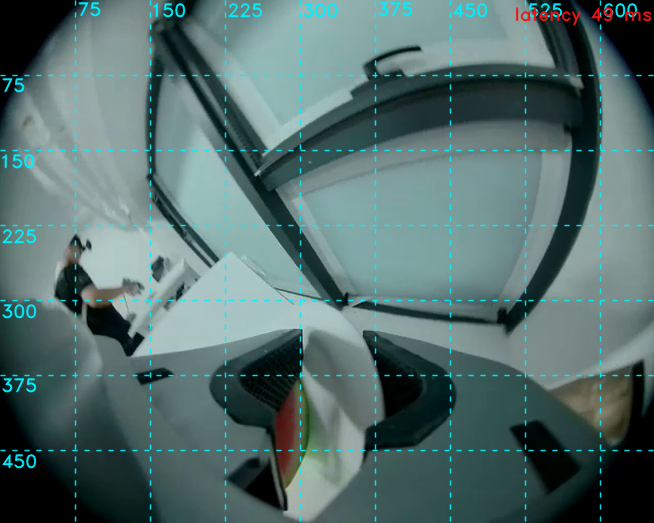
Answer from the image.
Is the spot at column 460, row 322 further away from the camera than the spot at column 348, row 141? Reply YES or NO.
YES
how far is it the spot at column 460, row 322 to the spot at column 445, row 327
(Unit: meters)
0.077 m
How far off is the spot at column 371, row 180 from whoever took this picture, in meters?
0.375 m
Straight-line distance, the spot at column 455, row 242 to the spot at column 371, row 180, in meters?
0.307 m
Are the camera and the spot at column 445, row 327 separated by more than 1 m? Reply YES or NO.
NO
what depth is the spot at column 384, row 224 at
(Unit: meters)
0.459 m
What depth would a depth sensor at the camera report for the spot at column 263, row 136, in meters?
0.388 m
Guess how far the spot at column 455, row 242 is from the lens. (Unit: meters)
0.382 m
